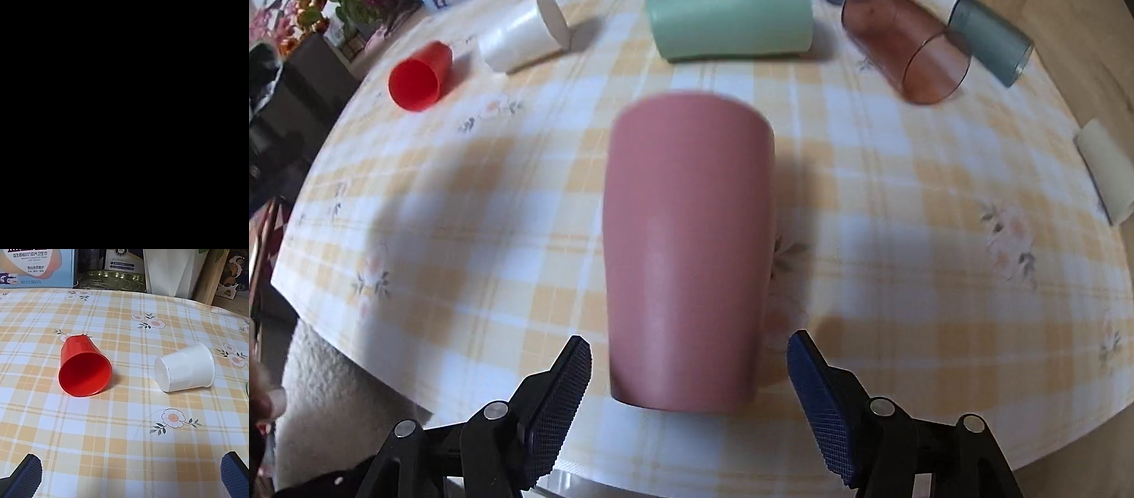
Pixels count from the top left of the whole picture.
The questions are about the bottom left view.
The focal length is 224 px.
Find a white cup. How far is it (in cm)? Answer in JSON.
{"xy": [184, 372], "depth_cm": 27.7}
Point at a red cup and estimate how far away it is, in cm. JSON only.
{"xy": [84, 367], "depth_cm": 30.0}
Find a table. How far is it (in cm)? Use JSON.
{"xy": [23, 411], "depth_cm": 25.4}
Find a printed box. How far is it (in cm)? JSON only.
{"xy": [32, 250], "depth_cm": 47.3}
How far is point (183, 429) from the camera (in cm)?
27.2
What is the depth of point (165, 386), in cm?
29.4
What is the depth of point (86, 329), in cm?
38.7
